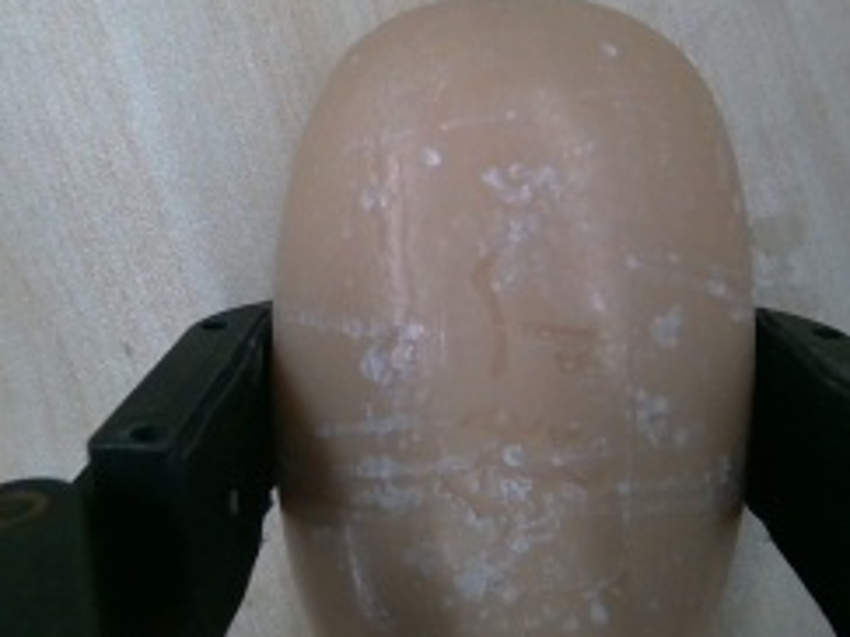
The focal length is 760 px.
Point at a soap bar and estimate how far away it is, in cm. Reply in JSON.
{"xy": [512, 285], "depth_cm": 7.1}
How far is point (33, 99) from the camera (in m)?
0.108
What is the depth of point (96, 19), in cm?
10.7
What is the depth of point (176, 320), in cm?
11.0
